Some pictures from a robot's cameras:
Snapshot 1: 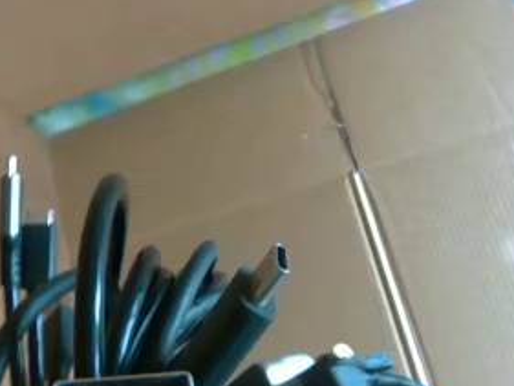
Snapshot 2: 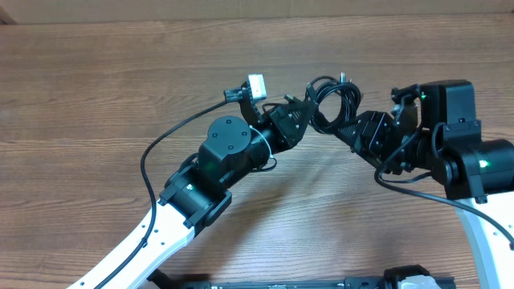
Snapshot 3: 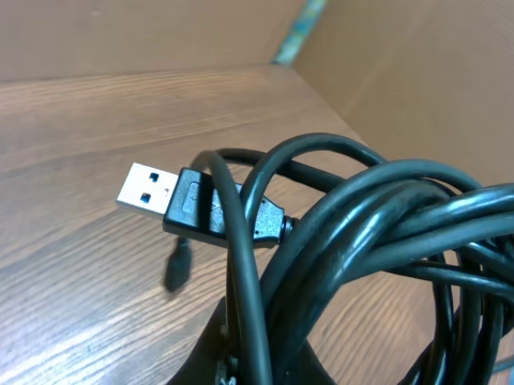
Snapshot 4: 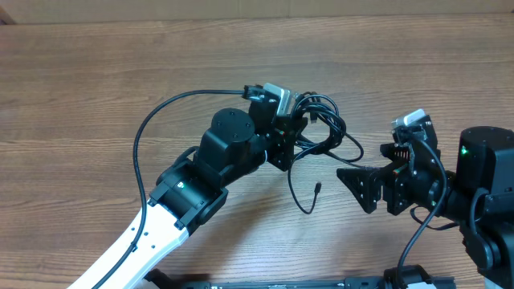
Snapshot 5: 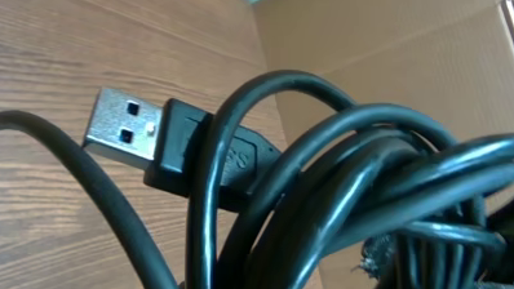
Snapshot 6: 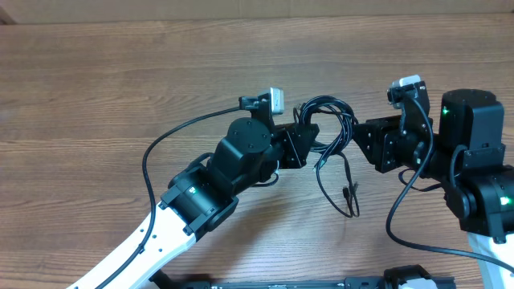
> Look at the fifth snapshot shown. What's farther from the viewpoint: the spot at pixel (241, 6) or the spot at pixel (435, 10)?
The spot at pixel (241, 6)
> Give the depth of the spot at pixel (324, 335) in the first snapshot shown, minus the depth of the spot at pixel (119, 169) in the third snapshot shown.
32.0 cm
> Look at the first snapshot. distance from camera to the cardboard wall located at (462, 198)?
About 82.7 cm
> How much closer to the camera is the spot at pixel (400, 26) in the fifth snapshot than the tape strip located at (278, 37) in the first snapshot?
12.3 cm
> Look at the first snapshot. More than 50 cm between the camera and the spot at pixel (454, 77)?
Yes
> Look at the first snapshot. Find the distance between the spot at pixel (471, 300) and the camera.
About 79.5 cm
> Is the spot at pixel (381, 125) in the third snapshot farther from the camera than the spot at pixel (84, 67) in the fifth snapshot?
Yes
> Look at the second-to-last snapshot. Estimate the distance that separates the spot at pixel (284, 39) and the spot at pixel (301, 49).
About 4.8 cm
